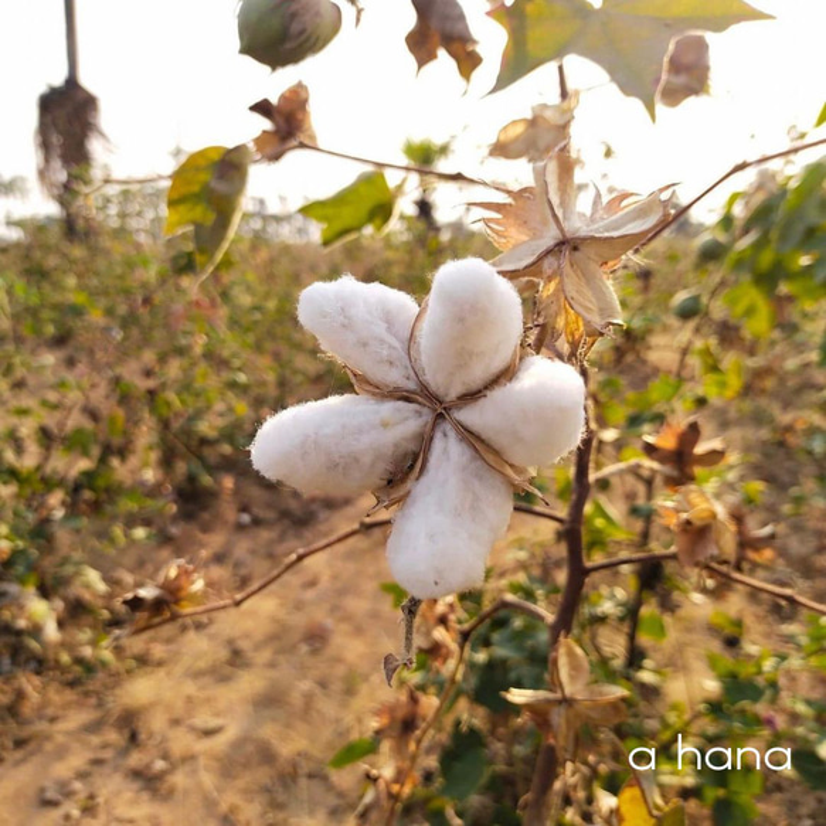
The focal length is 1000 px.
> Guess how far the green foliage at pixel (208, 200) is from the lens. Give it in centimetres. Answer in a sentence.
The green foliage at pixel (208, 200) is at a depth of 38.3 cm.
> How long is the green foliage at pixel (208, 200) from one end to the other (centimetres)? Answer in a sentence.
Along its longest axis, the green foliage at pixel (208, 200) measures 5.0 cm.
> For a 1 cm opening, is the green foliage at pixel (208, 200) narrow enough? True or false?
false
